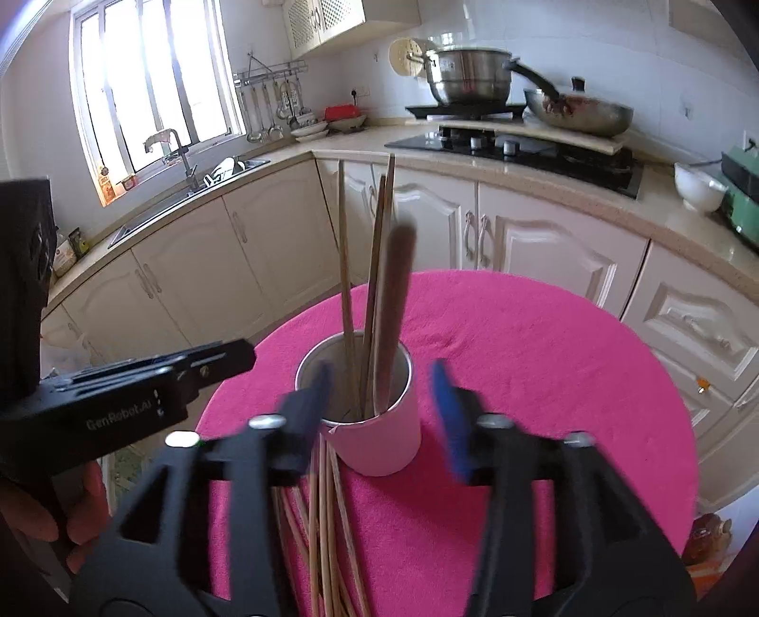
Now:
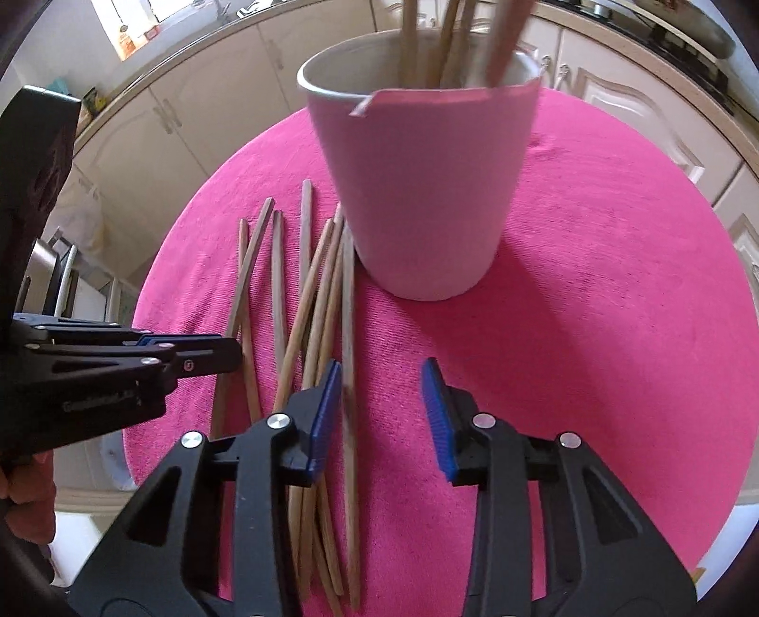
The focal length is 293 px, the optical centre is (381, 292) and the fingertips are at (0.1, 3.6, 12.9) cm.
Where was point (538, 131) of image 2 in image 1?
[451, 329]
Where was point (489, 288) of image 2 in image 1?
[424, 458]
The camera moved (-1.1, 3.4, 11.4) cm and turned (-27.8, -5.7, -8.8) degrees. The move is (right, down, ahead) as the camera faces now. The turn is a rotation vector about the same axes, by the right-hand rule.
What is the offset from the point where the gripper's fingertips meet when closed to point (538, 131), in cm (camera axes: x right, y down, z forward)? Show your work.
Same point in image 1: (451, 329)
Lens distortion: too large to triangulate
Estimated depth ~ 19.7 cm
Right of the camera ~ 13.4 cm
Down from the camera ~ -13.8 cm
From the fingertips = (right, down, depth) - fingertips = (13.4, -13.8, 19.7) - (0.1, 3.6, 12.9) = (13.3, -17.4, 6.8) cm
Would closing now pinch that exact spot? no
